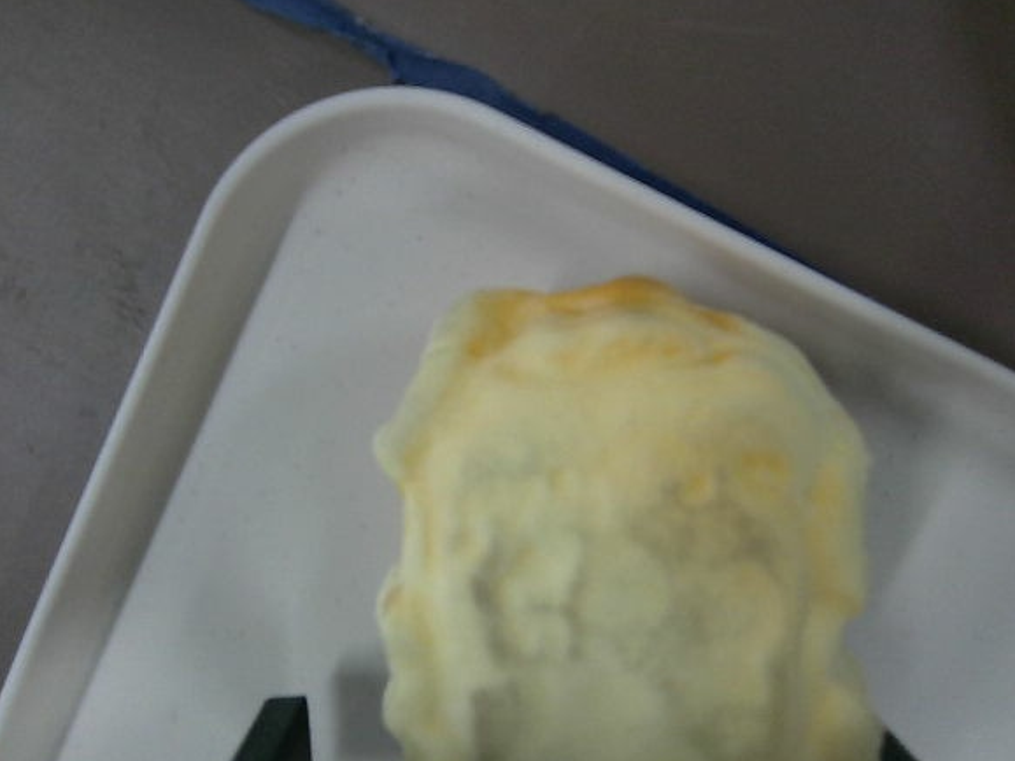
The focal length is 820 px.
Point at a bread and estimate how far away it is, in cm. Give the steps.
Location: (619, 598)
Edge pixels: (401, 560), (862, 555)
Apparent size = √((862 − 401)² + (560 − 555)²) = 461 px
Real size ≈ 6.1 cm
Depth = focal length × real size / apparent size = 820 × 6.1 / 461 = 10.9 cm
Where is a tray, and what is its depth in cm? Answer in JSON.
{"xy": [230, 547], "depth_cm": 14.6}
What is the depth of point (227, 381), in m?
0.142
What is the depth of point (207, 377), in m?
0.141
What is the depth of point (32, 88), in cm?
13.7
